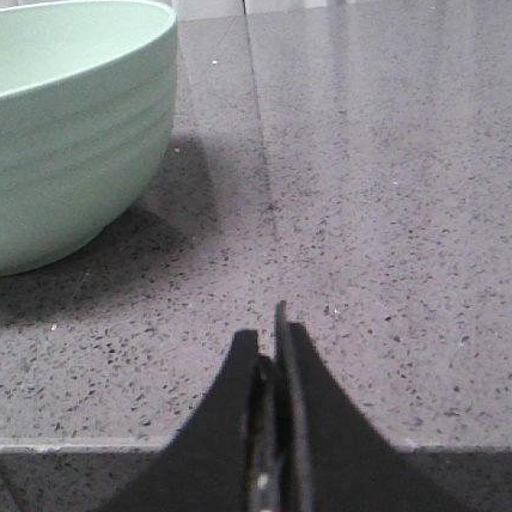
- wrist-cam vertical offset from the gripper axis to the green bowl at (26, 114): Up: 3.1 cm
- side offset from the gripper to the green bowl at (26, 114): Left: 8.3 cm
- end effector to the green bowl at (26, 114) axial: 10.2 cm
